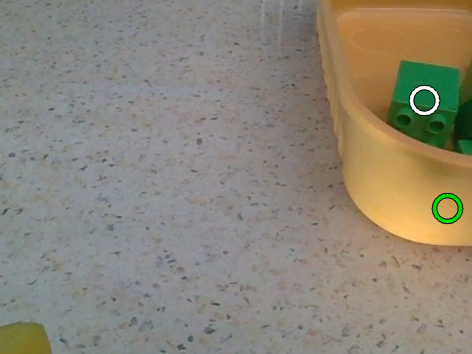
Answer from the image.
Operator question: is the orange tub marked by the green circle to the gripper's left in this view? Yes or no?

no

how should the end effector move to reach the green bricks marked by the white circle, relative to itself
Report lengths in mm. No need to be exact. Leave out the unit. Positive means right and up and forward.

(76, 10, 149)

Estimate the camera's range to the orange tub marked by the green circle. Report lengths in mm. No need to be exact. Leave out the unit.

170

